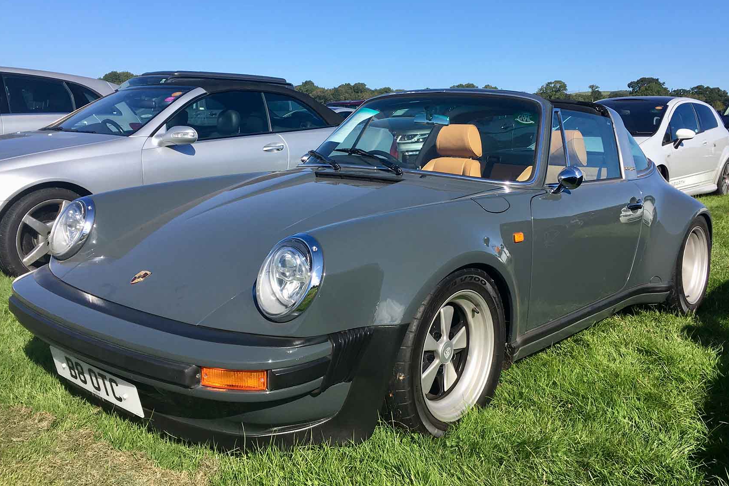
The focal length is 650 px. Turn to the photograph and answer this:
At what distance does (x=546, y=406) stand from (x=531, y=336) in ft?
1.15

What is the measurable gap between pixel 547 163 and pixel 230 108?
3.54m

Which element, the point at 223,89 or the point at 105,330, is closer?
the point at 105,330

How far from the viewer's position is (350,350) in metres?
2.19

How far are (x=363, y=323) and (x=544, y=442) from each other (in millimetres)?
865

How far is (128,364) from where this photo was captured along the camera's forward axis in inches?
85.4

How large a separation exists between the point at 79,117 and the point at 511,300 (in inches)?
181

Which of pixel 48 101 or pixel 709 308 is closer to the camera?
pixel 709 308

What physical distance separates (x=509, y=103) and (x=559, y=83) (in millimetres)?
21454

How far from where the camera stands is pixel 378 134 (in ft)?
12.1

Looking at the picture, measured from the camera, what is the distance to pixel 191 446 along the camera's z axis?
7.91 ft

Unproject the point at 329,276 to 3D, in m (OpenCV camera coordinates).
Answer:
(-0.12, 0.11, 2.18)

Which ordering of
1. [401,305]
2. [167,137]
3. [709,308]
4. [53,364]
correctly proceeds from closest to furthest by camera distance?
[401,305] < [53,364] < [709,308] < [167,137]

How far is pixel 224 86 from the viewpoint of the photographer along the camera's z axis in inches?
234

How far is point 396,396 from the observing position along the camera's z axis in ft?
7.68

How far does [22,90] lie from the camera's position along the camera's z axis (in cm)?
693

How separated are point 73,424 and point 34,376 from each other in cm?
55

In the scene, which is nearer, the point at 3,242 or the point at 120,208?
the point at 120,208

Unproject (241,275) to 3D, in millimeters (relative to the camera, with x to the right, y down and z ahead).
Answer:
(-450, 118, 2388)

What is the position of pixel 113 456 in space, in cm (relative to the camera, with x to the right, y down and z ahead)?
(-91, 78, 236)

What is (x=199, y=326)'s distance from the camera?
221 centimetres

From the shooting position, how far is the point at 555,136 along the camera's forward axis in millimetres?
3482

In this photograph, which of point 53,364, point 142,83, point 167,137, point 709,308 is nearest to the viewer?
point 53,364
